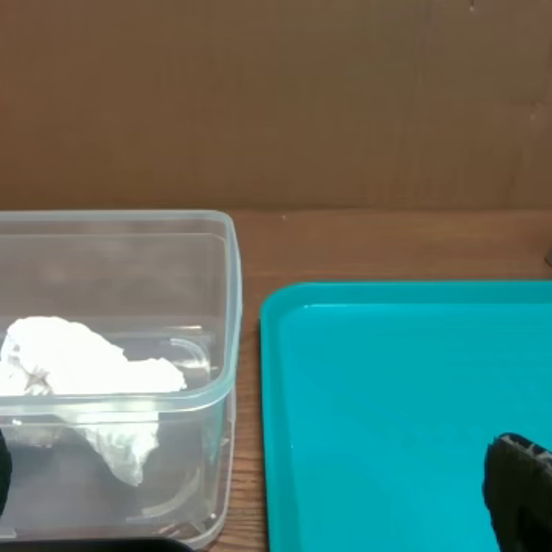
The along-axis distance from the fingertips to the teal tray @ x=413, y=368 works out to twenty-two centimetres.
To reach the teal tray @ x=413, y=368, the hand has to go right.
